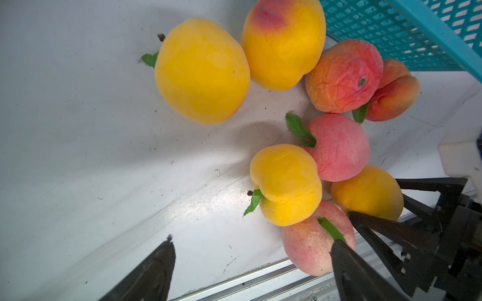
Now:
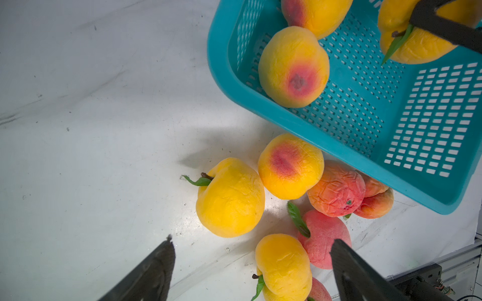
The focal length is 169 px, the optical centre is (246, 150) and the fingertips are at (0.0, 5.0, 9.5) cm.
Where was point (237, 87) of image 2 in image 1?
out of view
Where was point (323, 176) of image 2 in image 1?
[326, 54]
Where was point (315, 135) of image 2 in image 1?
out of view
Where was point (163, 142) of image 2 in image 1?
[115, 24]
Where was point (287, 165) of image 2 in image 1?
[274, 15]
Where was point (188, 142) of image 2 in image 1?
[148, 26]
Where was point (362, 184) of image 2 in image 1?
[378, 55]
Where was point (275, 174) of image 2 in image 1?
[258, 33]
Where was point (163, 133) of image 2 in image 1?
[115, 14]
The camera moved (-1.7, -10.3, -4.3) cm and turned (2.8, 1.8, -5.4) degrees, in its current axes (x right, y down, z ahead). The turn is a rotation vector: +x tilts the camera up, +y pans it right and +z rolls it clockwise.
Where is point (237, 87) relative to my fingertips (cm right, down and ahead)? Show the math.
Same point in image 1: out of view, so can't triangulate
Depth: about 11.4 cm
Right of the camera: about -0.6 cm
Down from the camera: about -4.0 cm
From the fingertips = (right, down, depth) - fingertips = (-0.6, -4.0, 11.4) - (0.0, 5.0, 9.5) = (-0.6, -9.0, 1.9) cm
Would the fingertips close on that exact spot? no
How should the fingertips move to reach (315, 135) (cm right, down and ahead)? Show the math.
Same point in image 1: out of view, so can't triangulate
Depth: about 13.9 cm
Right of the camera = (x - centre x) * depth / focal length = (315 - 246) * 13.9 / 169 = 5.7 cm
Down from the camera = (y - centre y) * depth / focal length = (135 - 150) * 13.9 / 169 = -1.2 cm
From the fingertips = (right, down, depth) - fingertips = (5.7, -1.2, 13.9) - (0.0, 5.0, 9.5) = (5.7, -6.2, 4.4) cm
Would the fingertips close on that exact spot? no
